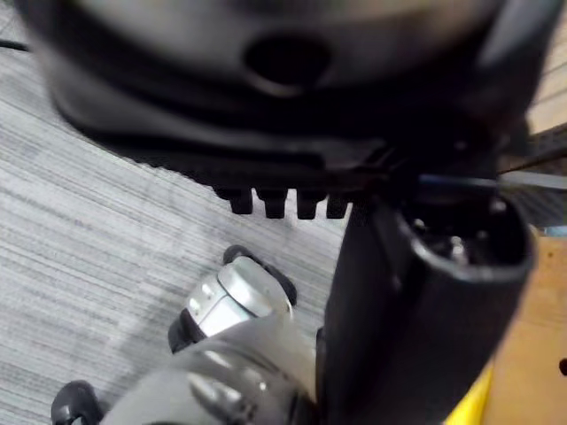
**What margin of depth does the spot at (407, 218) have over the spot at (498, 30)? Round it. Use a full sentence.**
The spot at (407, 218) sits deeper in the scene than the spot at (498, 30), by 1 inch.

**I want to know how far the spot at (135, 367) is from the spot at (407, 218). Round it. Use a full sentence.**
distance from the spot at (135, 367) to the spot at (407, 218) is roughly 26 inches

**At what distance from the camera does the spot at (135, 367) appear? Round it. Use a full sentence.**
Along the camera's viewing axis, the spot at (135, 367) is 22 inches out.

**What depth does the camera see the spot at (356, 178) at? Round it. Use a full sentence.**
The distance between the camera and the spot at (356, 178) comes out to 3 inches.

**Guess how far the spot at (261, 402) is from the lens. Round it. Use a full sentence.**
In camera coordinates, the spot at (261, 402) has a depth of 3 inches.

